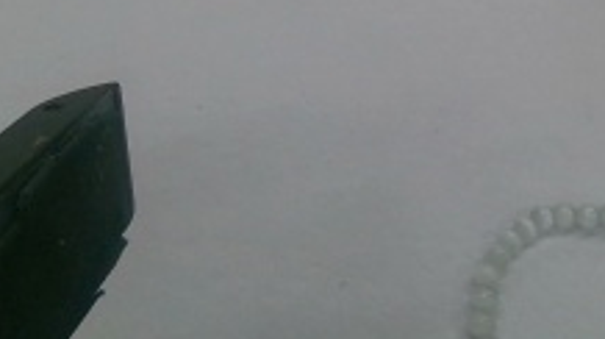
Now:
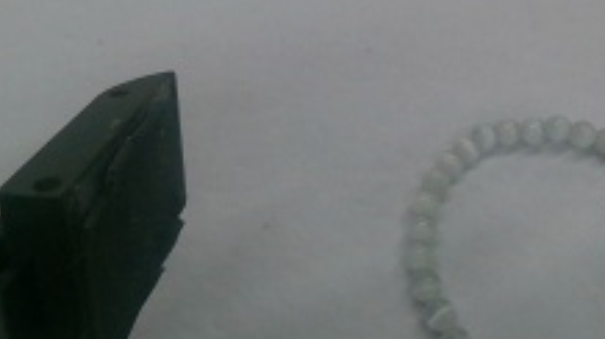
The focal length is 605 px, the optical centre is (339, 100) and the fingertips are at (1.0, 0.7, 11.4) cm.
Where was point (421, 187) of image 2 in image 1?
[484, 259]
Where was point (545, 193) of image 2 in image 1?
[599, 274]
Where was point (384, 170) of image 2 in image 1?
[449, 242]
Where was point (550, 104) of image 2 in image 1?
out of view
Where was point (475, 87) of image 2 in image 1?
[534, 171]
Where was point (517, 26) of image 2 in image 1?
[574, 117]
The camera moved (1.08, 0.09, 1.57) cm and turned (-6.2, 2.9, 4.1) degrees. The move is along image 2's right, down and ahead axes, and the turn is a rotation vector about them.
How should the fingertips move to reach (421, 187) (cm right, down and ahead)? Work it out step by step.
Match in image 1: (484, 259)
Lens distortion: small
Without the rotation = (484, 259) rotated by (6.2, -2.9, -4.1) degrees = (458, 180)
Disparity in x = 458 - 421 = 37 px
Pixels from centre = 458 - 339 = 119 px
Depth = (focal length * move right - pixels from centre * move ahead) / disparity = (605 * 1.08 - 119 * 1.57) / 37 = (653.4 - 186.83) / 37 = 466.57 / 37 = 12.6 cm
Right of the camera = (x - centre x) * depth / focal length = (421 - 339) * 12.6 / 605 = 1.7 cm
Down from the camera = (y - centre y) * depth / focal length = (187 - 100) * 12.6 / 605 = 1.8 cm
From the fingertips = (right, down, depth) - fingertips = (1.7, 1.8, 12.6) - (1.0, 0.7, 11.4) = (0.7, 1.1, 1.2) cm
Is that point where the fingertips would close? maybe
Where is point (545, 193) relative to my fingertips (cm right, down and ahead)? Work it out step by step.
Match in image 1: (599, 274)
Lens distortion: small
Without the rotation = (599, 274) rotated by (6.2, -2.9, -4.1) degrees = (567, 185)
Disparity in x = 567 - 545 = 22 px
Pixels from centre = 567 - 339 = 228 px
Depth = (focal length * move right - pixels from centre * move ahead) / disparity = (605 * 1.08 - 228 * 1.57) / 22 = (653.4 - 357.96) / 22 = 295.44 / 22 = 13.4 cm
Right of the camera = (x - centre x) * depth / focal length = (545 - 339) * 13.4 / 605 = 4.6 cm
Down from the camera = (y - centre y) * depth / focal length = (193 - 100) * 13.4 / 605 = 2.1 cm
From the fingertips = (right, down, depth) - fingertips = (4.6, 2.1, 13.4) - (1.0, 0.7, 11.4) = (3.6, 1.4, 2.0) cm
Is that point where the fingertips would close? no
